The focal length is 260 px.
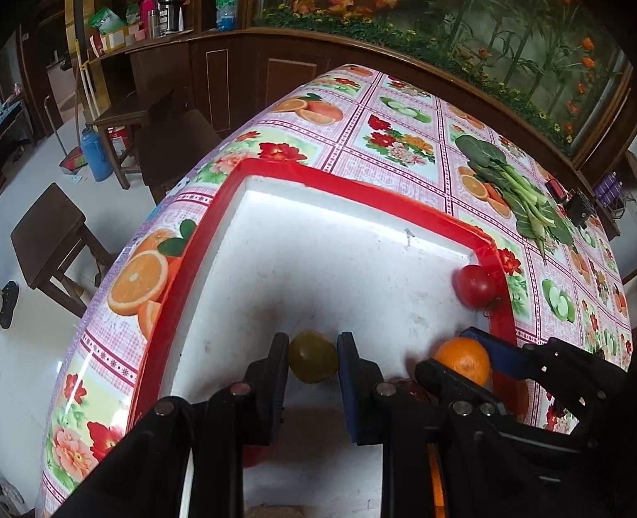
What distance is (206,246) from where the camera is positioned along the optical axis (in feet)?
0.428

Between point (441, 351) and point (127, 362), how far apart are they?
17.4 cm

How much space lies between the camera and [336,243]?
0.167 meters

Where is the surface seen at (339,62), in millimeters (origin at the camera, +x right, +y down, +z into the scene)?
(96, -838, 848)

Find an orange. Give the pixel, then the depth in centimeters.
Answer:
(463, 360), 11.2 centimeters

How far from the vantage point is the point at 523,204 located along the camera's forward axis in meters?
0.252

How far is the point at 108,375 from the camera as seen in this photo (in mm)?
93

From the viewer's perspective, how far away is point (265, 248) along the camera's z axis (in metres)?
0.154

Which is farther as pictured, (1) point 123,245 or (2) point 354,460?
(1) point 123,245

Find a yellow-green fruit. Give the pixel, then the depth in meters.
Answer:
(313, 356), 0.106 meters

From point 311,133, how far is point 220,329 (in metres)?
0.200

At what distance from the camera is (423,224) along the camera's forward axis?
17.4 cm

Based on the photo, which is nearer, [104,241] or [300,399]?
[300,399]

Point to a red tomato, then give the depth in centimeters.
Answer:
(477,285), 14.8 centimeters

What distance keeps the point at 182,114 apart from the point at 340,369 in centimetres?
101.3

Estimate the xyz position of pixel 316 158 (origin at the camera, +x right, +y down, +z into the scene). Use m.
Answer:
(-0.001, -0.090, 0.215)

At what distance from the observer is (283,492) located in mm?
86

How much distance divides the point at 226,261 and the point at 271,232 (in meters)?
0.035

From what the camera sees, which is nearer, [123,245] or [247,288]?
[247,288]

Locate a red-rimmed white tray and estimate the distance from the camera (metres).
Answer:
[313, 174], 0.158 metres

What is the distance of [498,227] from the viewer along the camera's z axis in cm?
22.8
